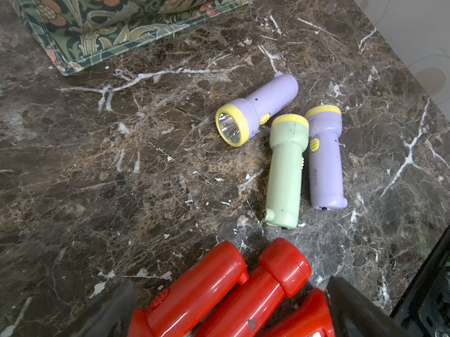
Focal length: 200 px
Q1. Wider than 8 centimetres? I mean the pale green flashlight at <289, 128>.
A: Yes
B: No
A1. B: No

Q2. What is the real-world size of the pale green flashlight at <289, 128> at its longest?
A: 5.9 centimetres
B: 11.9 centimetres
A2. B: 11.9 centimetres

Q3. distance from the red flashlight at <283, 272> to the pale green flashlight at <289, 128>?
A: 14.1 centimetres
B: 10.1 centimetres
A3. A: 14.1 centimetres

